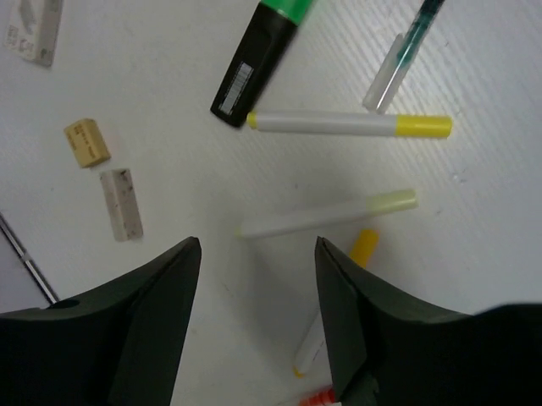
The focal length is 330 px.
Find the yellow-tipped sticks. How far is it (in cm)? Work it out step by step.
Location: (347, 125)
Edges: (246, 122), (452, 127)
Size in pixels = sqrt((452 - 246)^2 + (127 - 122)^2) = 206 px
Actual size: about 12.4 cm
Distance = focal length * actual size / size in pixels = 330 * 12.4 / 206 = 19.9 cm
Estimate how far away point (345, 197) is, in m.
0.217
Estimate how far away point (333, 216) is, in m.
0.217
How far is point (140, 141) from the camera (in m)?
0.249
